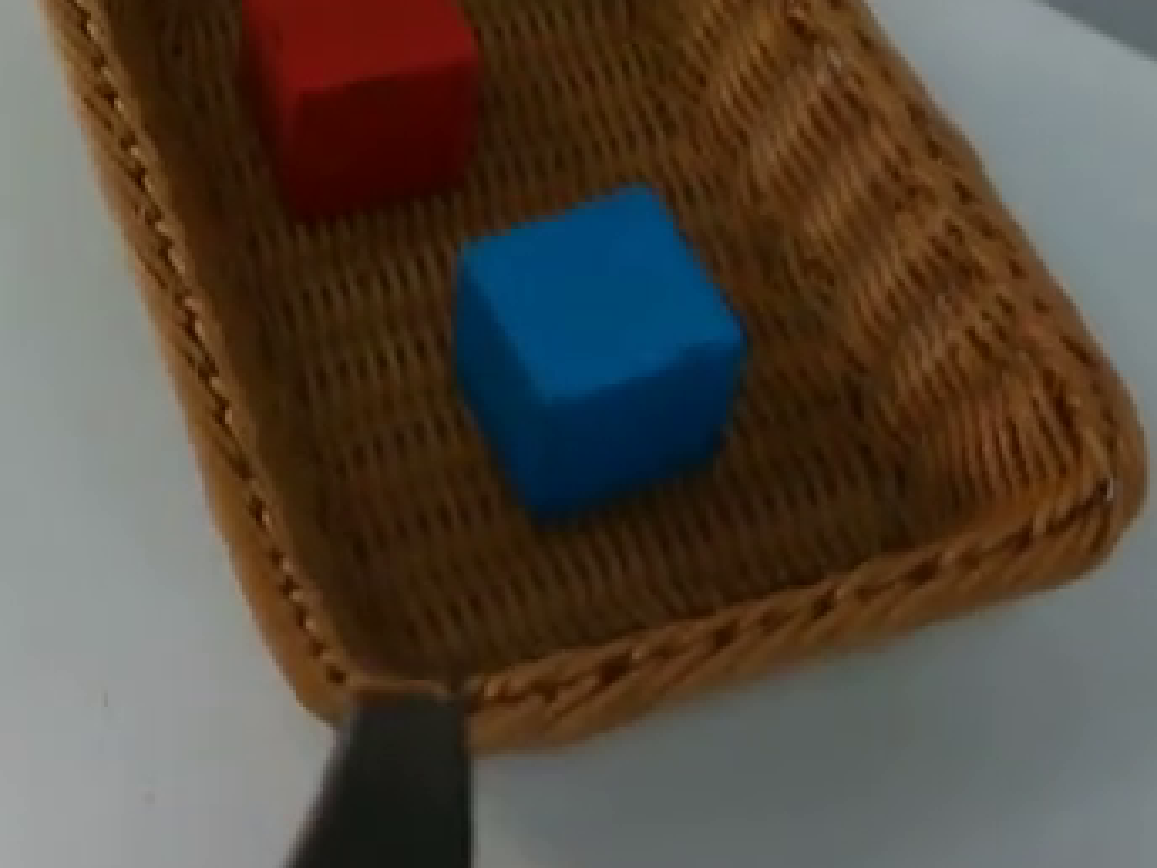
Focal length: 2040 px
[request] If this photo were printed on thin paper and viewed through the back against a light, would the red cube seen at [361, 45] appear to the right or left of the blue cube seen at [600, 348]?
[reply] Right.
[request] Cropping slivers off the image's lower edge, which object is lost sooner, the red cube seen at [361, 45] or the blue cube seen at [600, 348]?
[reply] The blue cube.
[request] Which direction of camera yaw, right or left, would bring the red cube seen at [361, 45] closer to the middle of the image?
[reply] Left.
